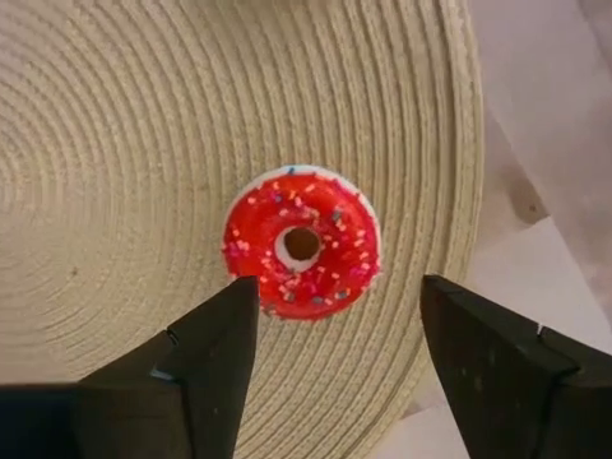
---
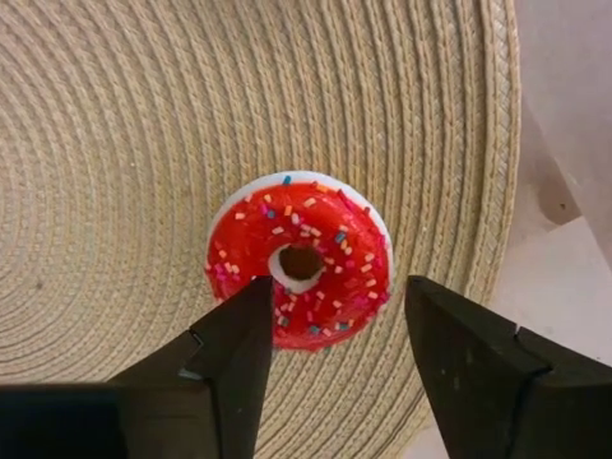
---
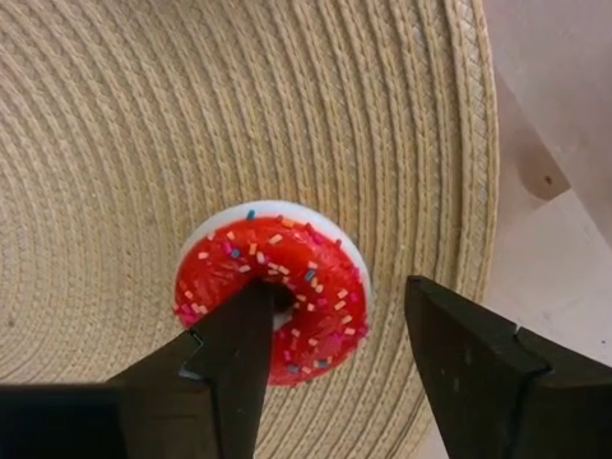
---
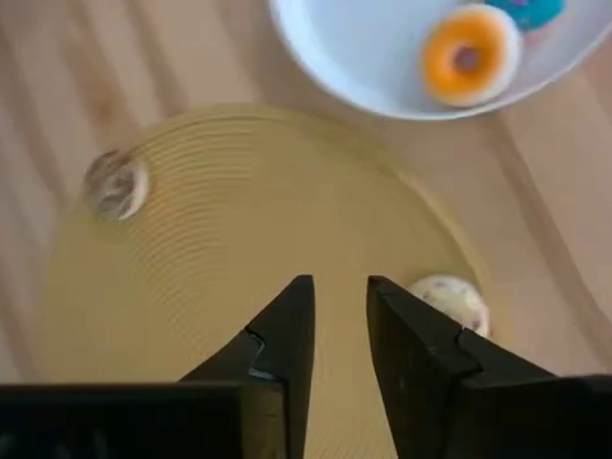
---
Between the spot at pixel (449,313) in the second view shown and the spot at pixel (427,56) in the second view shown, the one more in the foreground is the spot at pixel (449,313) in the second view shown.
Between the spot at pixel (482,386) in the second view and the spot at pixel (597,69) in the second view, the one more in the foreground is the spot at pixel (482,386) in the second view.
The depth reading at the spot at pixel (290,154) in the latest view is 26.8 cm.
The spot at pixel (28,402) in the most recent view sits 3.4 cm from the camera.
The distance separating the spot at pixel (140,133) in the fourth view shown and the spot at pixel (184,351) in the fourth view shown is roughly 16.3 cm.
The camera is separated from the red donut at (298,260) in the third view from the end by 11.3 cm.
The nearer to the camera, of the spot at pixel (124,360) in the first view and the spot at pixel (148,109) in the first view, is the spot at pixel (124,360) in the first view.
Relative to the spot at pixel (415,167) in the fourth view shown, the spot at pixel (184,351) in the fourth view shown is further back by 5.9 cm.
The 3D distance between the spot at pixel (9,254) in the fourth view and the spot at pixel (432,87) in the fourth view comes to 36.7 cm.
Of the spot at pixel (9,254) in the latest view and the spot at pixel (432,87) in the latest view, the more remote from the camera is the spot at pixel (9,254) in the latest view.
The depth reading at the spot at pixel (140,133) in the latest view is 30.7 cm.
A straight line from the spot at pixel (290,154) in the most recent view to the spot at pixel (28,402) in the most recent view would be 24.3 cm long.
